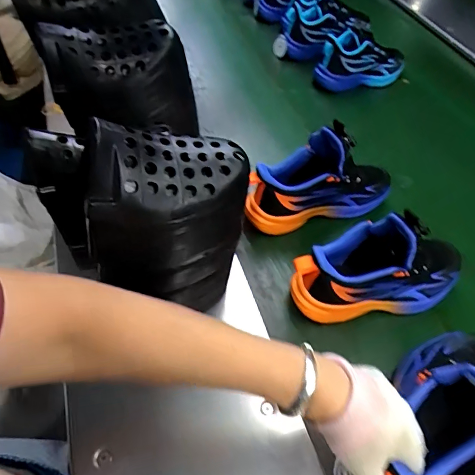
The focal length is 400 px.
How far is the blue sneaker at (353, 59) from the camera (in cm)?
87.8
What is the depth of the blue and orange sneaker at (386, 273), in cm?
51.9
